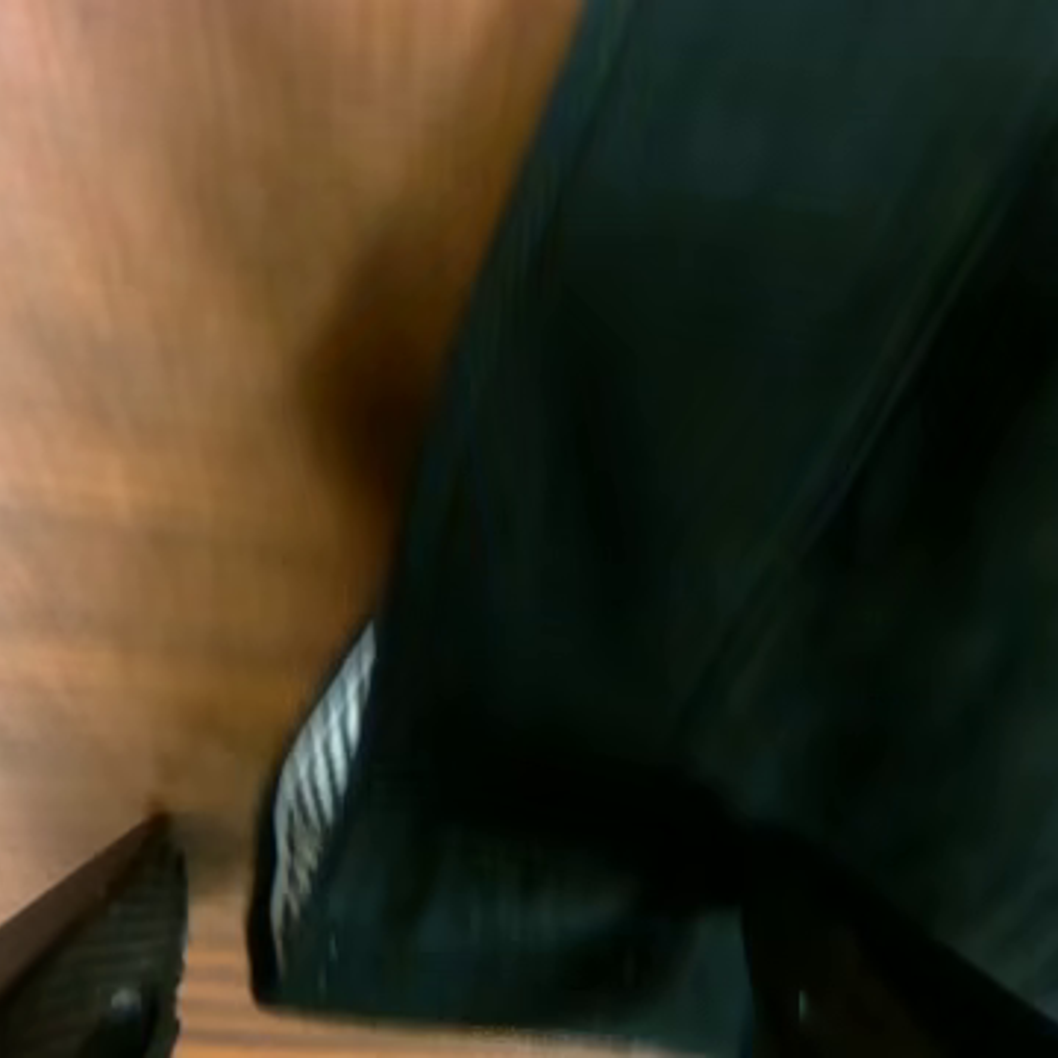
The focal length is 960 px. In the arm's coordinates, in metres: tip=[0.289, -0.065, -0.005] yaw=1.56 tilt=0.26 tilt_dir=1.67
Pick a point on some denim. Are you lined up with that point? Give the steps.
Denim: pixel (903, 556)
Where the gripper would land: (440, 803)
Error right in the picture ≈ 0.053 m
Error up in the picture ≈ 0.025 m
Picture right, in the arm's axes = (cos(yaw), sin(yaw)) = (cos(1.56), sin(1.56)) = (0.011, 1.000)
Picture up, in the arm's axes = (-sin(yaw), cos(yaw)) = (-1.000, 0.011)
Move = error right · picture right + error up · picture up = 0.053 · (0.011, 1.000) + 0.025 · (-1.000, 0.011) = (-0.024, 0.053) m
Target = tip + move = (0.289, -0.065) + (-0.024, 0.053) = (0.265, -0.012) m
Length of the move = √((-0.024)² + 0.053²) = 0.058 m
Lined up (within 0.02 m)? 0.058 ≥ 0.02, so no
